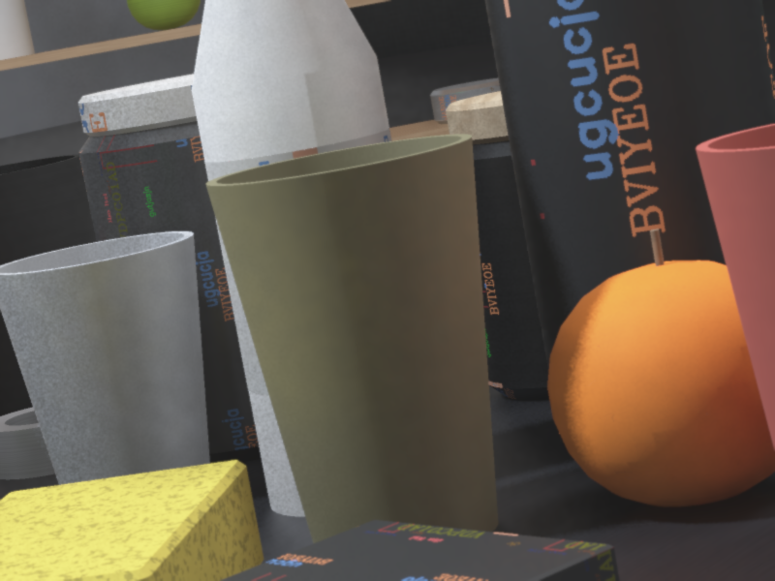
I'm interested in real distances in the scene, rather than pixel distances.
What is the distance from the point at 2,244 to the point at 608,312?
0.439 meters

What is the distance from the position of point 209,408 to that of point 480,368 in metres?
0.185

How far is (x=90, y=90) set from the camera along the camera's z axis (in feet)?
14.742

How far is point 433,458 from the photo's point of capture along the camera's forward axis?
23.90 inches

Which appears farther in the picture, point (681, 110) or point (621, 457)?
point (681, 110)

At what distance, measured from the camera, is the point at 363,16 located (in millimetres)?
5009

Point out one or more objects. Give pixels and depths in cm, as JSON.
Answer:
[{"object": "cup", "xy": [370, 328], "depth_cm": 59.5}]

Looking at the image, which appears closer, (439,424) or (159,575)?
(159,575)

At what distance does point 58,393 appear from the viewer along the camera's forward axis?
711 millimetres

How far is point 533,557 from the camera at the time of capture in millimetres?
494

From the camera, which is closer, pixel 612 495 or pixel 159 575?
pixel 159 575

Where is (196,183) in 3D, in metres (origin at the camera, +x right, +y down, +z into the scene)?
(-0.068, -0.038, 0.766)

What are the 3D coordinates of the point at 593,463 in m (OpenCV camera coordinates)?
(0.057, 0.048, 0.604)

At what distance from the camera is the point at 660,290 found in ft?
1.955

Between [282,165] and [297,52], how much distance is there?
3.6 centimetres

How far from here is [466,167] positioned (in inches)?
23.99

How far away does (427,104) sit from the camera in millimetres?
2835

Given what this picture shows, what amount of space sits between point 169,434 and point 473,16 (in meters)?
4.165
